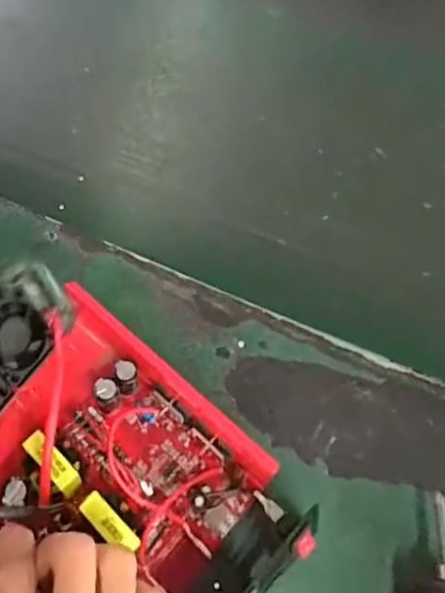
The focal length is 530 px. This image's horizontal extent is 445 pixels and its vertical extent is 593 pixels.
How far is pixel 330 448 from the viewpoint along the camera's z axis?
14.55 inches

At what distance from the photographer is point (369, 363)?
1.315ft

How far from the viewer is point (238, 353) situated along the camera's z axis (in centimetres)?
39.4

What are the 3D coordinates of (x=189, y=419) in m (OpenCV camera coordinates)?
(-0.023, 0.071, 0.334)

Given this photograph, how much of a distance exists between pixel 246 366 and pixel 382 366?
0.305 feet

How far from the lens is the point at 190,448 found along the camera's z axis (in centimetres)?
34.0

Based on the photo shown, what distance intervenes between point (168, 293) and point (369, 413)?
158mm

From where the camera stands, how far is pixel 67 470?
297 mm

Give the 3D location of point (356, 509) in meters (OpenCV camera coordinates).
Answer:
(0.075, 0.123, 0.355)

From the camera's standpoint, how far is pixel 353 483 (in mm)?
362

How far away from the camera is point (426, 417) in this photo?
0.386 m

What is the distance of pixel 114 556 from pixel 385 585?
16.9 centimetres

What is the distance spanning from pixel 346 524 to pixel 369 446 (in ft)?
0.161

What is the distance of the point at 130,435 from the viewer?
33.7 cm

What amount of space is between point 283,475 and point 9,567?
0.176 metres

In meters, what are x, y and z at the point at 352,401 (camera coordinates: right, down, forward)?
(0.081, 0.065, 0.384)

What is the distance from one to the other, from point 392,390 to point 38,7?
605mm

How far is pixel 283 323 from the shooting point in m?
0.412
